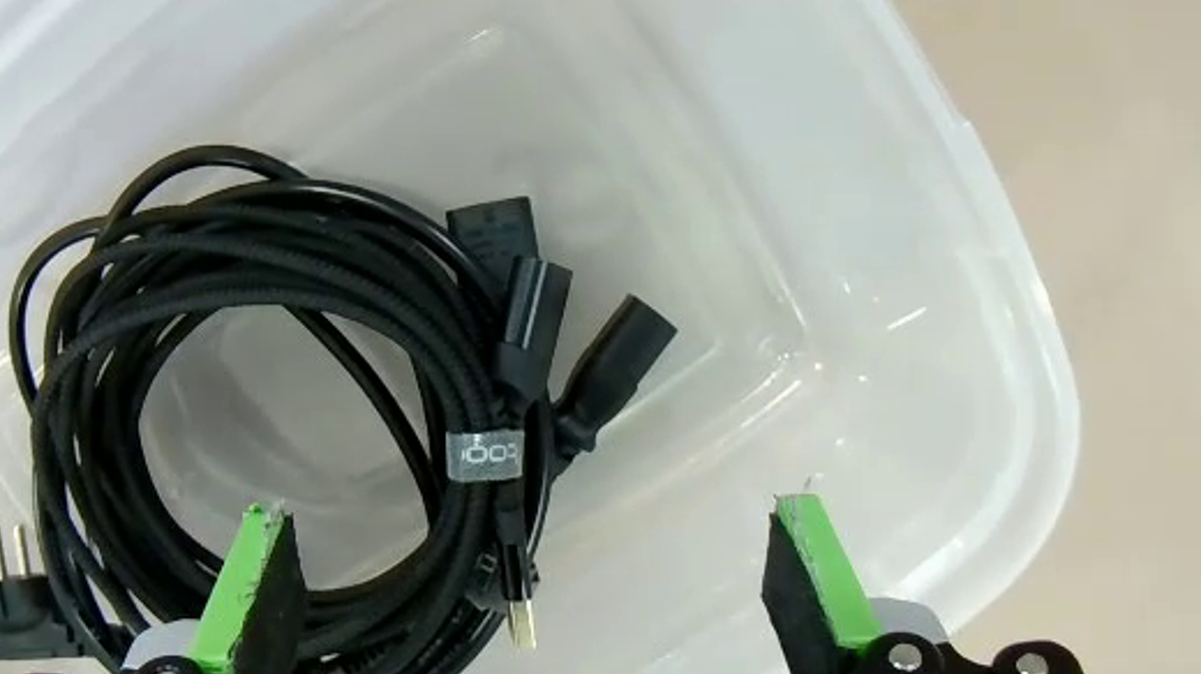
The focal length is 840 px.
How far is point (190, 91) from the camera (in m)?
0.214
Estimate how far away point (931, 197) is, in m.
0.140
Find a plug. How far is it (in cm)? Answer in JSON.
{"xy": [608, 375], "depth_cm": 21.9}
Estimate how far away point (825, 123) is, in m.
0.165
